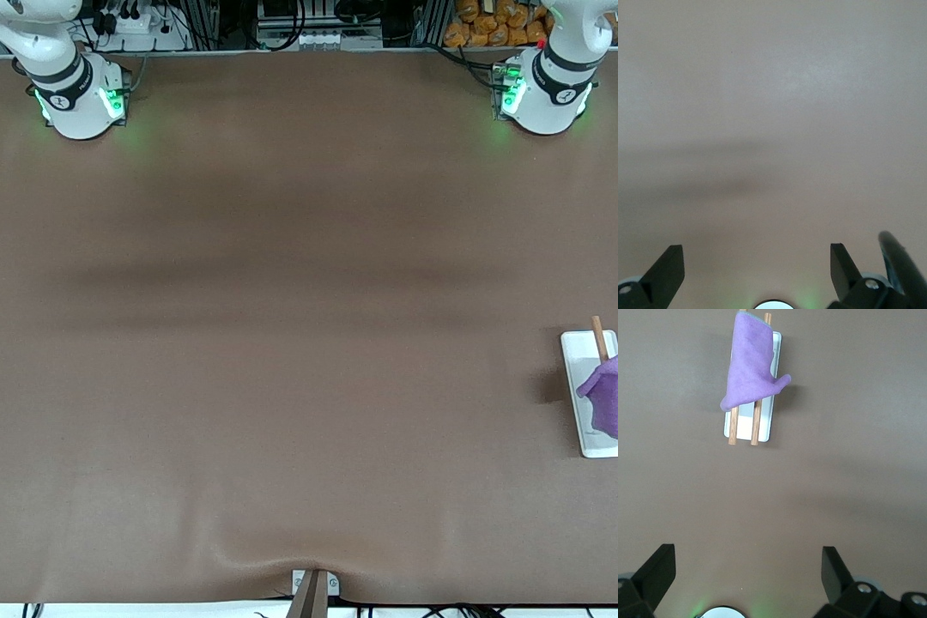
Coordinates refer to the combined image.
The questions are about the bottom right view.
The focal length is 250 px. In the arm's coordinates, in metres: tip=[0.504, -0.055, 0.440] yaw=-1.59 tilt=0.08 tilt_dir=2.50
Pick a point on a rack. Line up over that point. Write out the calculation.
Rack: at (733, 427)
Where the gripper would land: (769, 463)
Offset right in the image ≈ -0.060 m
Offset up in the image ≈ 0.089 m
Image right, in the arm's axes = (cos(yaw), sin(yaw)) = (cos(-1.59), sin(-1.59)) = (-0.019, -1.000)
Image up, in the arm's axes = (-sin(yaw), cos(yaw)) = (1.000, -0.019)
Move = offset right × image right + offset up × image up = -0.060 × (-0.019, -1.000) + 0.089 × (1.000, -0.019) = (0.090, 0.058) m
Target = tip + move = (0.504, -0.055) + (0.090, 0.058) = (0.594, 0.003) m
Distance to move = √(0.090² + 0.058²) = 0.107 m
Lined up to begin with (within 0.02 m)? 0.107 ≥ 0.02, so no
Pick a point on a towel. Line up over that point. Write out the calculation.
Towel: at (747, 365)
Where the gripper would land: (769, 463)
Offset right in the image ≈ -0.029 m
Offset up in the image ≈ 0.191 m
Image right, in the arm's axes = (cos(yaw), sin(yaw)) = (cos(-1.59), sin(-1.59)) = (-0.019, -1.000)
Image up, in the arm's axes = (-sin(yaw), cos(yaw)) = (1.000, -0.019)
Move = offset right × image right + offset up × image up = -0.029 × (-0.019, -1.000) + 0.191 × (1.000, -0.019) = (0.192, 0.025) m
Target = tip + move = (0.504, -0.055) + (0.192, 0.025) = (0.696, -0.030) m
Distance to move = √(0.192² + 0.025²) = 0.194 m
Lined up to begin with (within 0.02 m)? 0.194 ≥ 0.02, so no
